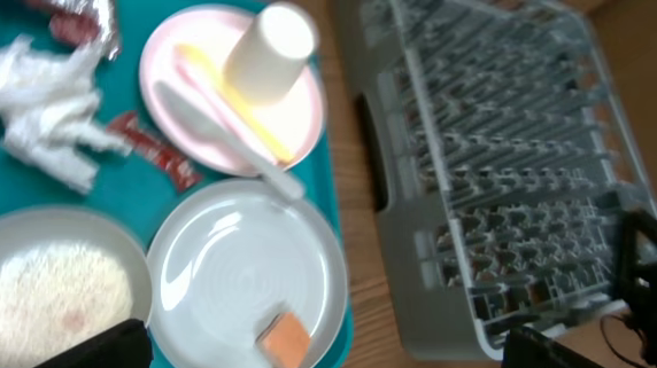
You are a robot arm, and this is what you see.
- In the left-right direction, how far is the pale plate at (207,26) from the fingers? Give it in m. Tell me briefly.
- About 0.121 metres left, I think.
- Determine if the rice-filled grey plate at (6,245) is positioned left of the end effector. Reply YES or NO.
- YES.
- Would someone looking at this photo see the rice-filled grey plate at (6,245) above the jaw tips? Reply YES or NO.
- YES.
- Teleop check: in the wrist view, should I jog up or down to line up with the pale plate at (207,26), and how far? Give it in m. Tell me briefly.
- 0.071 metres up.
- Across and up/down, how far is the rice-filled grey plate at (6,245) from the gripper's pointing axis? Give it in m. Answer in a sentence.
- The gripper should go 0.222 metres left and 0.065 metres down.
